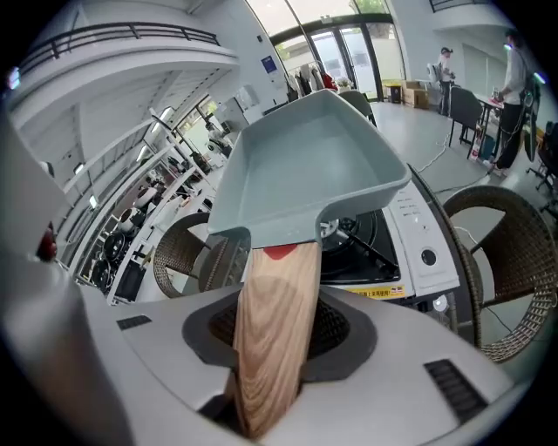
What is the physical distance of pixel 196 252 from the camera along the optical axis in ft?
2.684

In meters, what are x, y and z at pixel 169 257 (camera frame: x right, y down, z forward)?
(-0.689, 0.235, 0.665)

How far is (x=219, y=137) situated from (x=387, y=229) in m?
3.937

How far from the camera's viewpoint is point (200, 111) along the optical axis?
3701mm

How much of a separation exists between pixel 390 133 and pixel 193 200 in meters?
3.249

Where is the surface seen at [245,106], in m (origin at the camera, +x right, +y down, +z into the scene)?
(-1.066, -3.429, 3.226)

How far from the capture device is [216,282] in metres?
0.346

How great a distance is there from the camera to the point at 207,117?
12.773 ft

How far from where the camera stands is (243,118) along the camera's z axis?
3.385 meters

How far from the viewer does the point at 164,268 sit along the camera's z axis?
60.6 cm

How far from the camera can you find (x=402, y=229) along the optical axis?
0.157m

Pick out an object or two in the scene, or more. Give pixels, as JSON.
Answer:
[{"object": "black burner", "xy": [359, 240]}, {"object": "pan", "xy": [305, 165]}]

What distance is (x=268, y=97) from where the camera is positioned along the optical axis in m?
3.089
